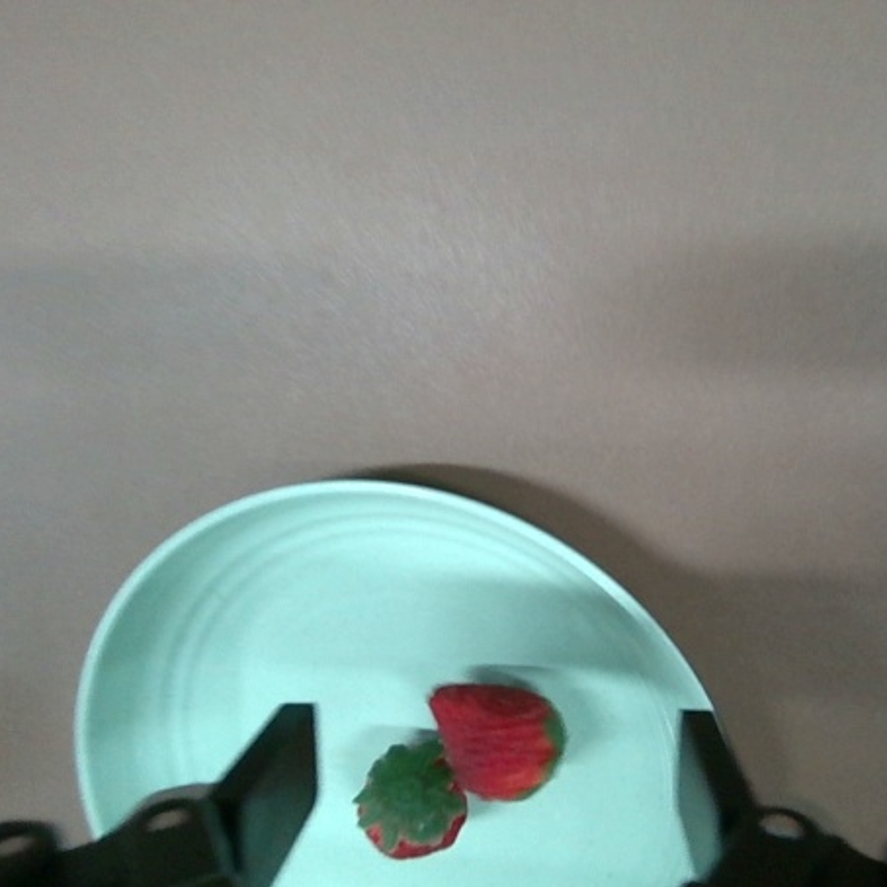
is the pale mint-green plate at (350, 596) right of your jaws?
nope
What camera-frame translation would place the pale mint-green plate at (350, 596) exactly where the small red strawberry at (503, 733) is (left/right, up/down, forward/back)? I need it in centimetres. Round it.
right: 5; down: 3; back: 2
